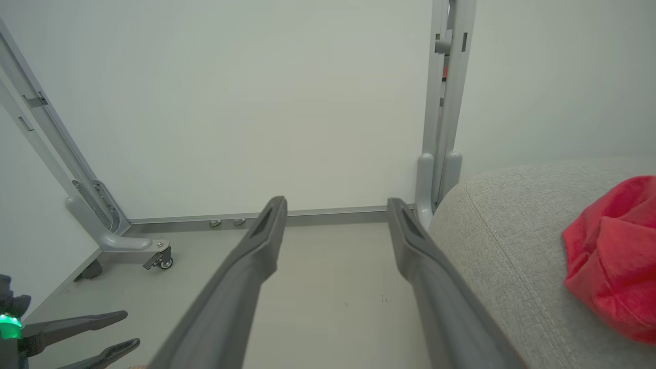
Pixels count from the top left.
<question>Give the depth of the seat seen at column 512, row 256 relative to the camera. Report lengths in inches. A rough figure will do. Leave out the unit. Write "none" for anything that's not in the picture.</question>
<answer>9</answer>
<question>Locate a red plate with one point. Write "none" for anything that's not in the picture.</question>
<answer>none</answer>
